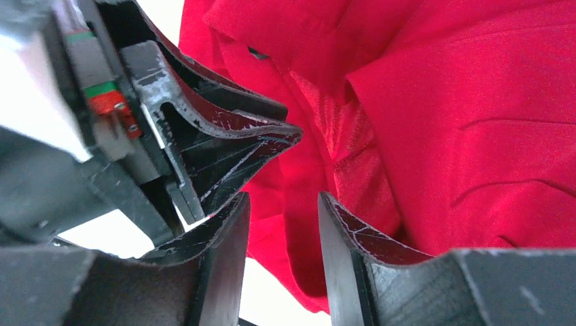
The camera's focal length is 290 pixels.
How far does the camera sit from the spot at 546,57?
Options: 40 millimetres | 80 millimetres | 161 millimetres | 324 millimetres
161 millimetres
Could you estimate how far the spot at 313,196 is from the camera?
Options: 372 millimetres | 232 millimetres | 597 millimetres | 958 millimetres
232 millimetres
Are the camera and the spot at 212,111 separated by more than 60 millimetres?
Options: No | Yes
Yes
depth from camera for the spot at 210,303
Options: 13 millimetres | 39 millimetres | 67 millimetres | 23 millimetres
67 millimetres
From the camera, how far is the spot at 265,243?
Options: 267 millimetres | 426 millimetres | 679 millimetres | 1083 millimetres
267 millimetres
